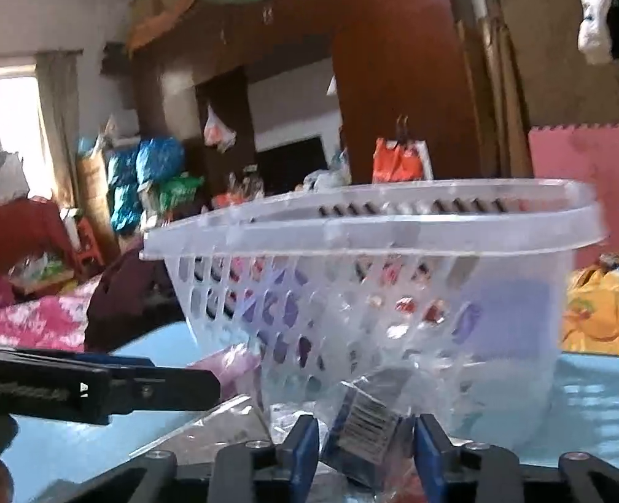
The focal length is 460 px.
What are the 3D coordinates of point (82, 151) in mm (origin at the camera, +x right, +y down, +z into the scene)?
(-1960, -910, 3556)

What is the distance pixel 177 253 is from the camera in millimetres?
278

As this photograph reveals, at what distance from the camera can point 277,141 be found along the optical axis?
3.481 m

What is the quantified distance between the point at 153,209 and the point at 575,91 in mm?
2933

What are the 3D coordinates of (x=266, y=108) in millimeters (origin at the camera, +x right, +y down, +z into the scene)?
(-357, -1130, 3492)

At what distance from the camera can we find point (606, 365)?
27.0 centimetres

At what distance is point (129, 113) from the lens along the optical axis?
3.709m

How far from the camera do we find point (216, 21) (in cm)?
301.0

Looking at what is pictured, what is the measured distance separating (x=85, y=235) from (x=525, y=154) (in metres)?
3.307

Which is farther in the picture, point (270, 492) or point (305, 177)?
point (305, 177)

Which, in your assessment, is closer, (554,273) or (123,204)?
(554,273)

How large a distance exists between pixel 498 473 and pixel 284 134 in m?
3.495

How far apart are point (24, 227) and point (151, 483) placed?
10.995 ft

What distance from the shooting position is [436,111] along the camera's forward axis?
2.336 m

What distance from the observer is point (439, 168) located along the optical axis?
2394 mm

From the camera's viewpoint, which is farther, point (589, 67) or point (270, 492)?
point (589, 67)

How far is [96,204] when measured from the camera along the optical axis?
11.663 feet

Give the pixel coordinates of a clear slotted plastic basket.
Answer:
(372, 220)
